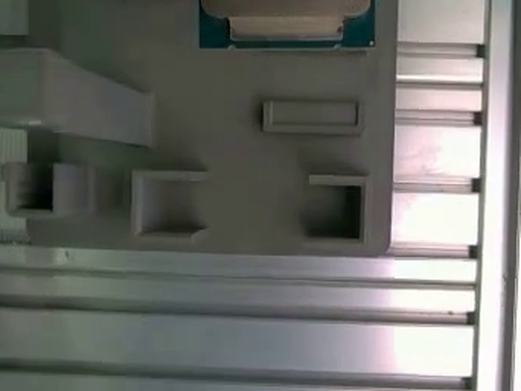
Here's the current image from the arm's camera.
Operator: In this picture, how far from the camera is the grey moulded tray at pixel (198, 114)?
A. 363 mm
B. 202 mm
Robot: A. 363 mm
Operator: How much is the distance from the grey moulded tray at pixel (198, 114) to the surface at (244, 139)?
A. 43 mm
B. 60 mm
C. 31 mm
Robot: C. 31 mm
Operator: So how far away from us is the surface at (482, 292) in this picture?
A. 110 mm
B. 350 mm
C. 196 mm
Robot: B. 350 mm
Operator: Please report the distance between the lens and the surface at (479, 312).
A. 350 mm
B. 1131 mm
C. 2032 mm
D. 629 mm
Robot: A. 350 mm
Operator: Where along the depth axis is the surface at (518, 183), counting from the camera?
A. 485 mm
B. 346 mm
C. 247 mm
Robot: B. 346 mm
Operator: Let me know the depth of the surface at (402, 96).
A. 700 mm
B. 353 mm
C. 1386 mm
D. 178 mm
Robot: B. 353 mm
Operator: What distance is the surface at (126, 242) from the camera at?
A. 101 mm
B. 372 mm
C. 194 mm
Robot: B. 372 mm
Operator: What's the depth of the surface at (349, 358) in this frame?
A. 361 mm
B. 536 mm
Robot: A. 361 mm
